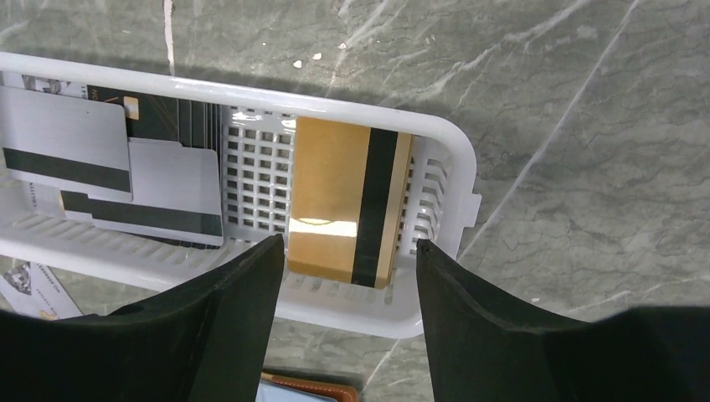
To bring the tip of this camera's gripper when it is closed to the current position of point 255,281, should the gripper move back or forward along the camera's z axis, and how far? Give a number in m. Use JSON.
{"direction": "back", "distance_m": 0.039}

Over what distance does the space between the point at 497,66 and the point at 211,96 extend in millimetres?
128

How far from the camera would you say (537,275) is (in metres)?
0.20

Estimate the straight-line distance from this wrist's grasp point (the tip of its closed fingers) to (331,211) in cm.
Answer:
4.0

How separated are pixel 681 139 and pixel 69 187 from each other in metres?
0.32

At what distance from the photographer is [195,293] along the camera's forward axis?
0.09 metres

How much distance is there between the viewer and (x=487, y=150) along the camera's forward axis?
18.0 cm

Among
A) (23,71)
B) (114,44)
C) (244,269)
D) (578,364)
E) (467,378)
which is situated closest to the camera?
(578,364)

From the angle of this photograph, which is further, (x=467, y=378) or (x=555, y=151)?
(x=555, y=151)

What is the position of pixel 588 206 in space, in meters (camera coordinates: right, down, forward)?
(0.114, 0.004, 0.181)

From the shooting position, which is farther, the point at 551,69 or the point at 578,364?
the point at 551,69

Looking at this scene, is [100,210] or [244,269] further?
[100,210]

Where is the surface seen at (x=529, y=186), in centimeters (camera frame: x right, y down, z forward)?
(8.5, -0.7, 18.3)

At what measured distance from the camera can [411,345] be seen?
225 millimetres

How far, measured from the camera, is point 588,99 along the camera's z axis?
0.544 ft

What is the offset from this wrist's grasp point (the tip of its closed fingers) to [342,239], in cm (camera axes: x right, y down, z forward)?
(-0.4, 0.2, 3.9)

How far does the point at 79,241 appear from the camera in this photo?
0.20 m

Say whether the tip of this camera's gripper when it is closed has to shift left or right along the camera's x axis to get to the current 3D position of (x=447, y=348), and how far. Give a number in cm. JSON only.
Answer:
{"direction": "right", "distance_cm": 2.7}

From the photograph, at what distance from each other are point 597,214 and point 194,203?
0.691 feet

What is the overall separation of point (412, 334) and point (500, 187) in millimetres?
86

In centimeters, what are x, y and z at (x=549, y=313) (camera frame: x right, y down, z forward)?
(3.8, 2.3, 7.3)

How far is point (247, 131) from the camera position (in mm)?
196

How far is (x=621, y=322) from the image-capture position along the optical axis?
0.04 metres

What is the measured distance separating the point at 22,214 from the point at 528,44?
0.983ft

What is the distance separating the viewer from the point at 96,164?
201 millimetres

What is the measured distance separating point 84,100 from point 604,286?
29.5 centimetres

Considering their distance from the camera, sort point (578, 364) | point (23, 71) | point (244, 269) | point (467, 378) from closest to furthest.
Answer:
1. point (578, 364)
2. point (467, 378)
3. point (244, 269)
4. point (23, 71)
